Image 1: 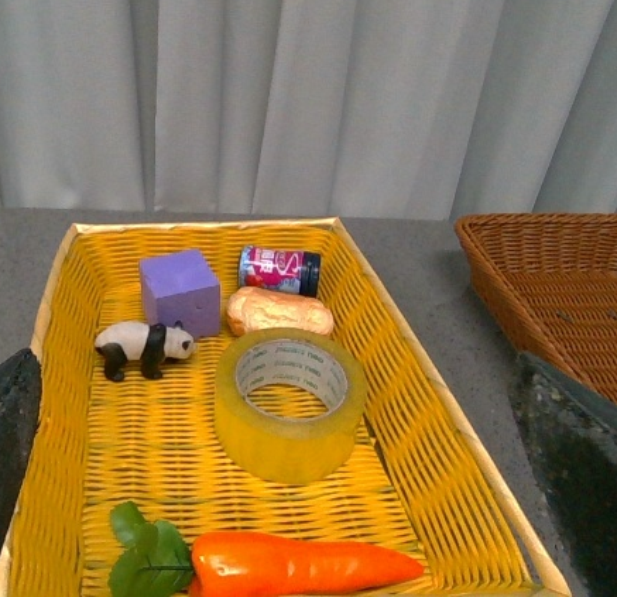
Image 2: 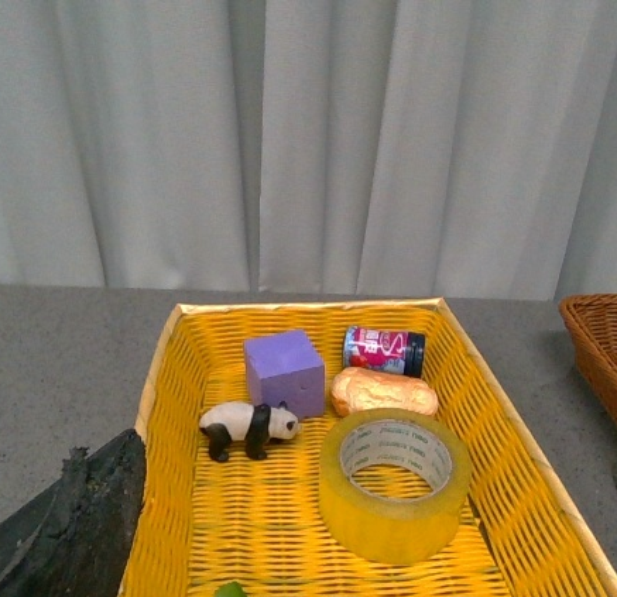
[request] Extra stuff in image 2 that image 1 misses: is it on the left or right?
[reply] left
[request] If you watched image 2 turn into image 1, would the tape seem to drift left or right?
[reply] left
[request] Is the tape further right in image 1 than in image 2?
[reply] no
